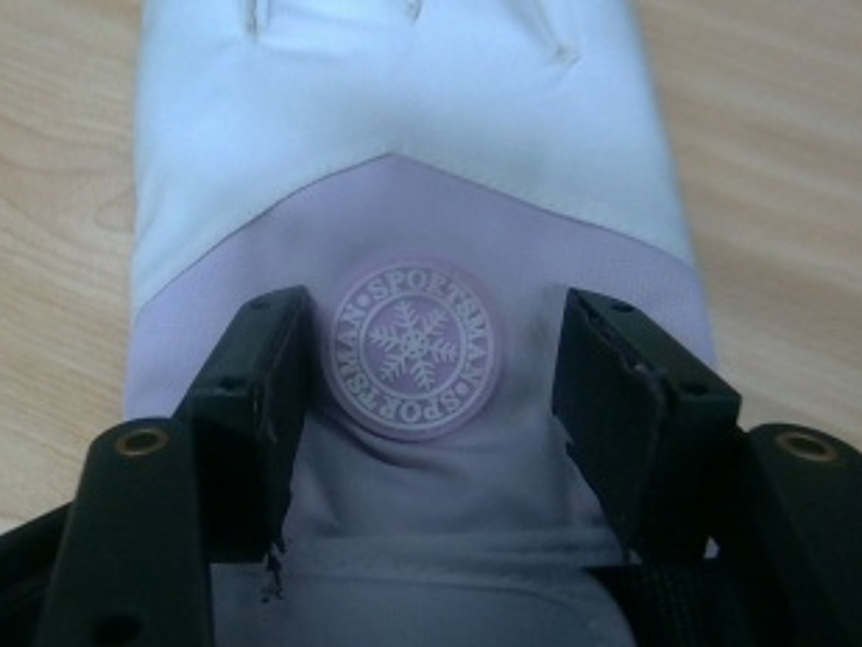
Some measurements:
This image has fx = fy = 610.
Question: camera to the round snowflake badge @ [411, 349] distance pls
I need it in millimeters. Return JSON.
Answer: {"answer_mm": 106}

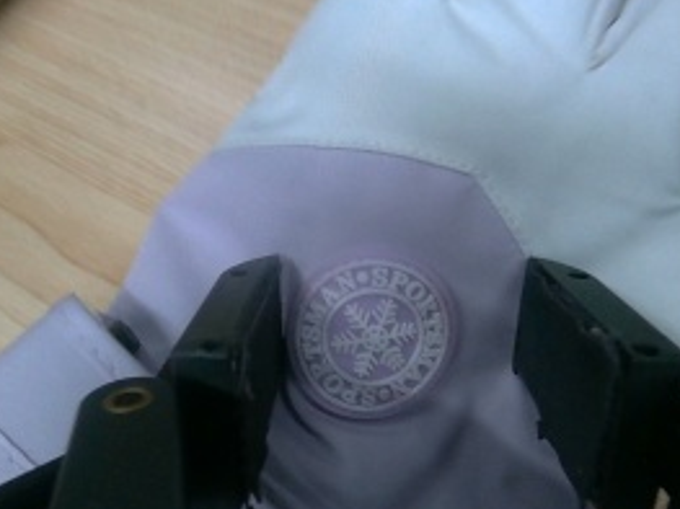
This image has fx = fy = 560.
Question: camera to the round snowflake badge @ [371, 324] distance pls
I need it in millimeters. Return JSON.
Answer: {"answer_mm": 93}

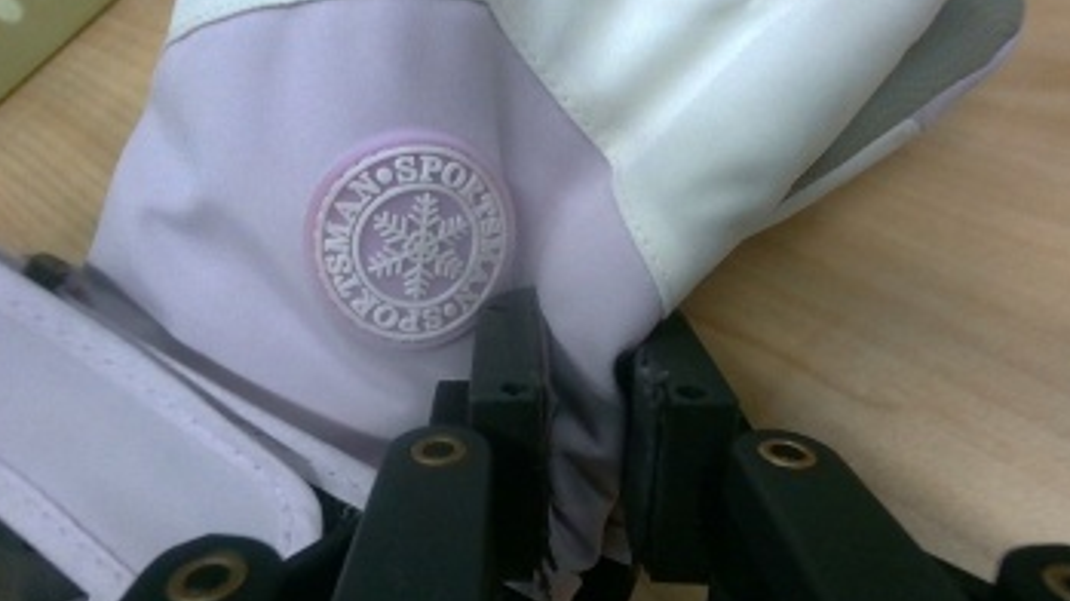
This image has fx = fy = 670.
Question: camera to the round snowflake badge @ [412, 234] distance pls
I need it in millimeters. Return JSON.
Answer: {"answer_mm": 91}

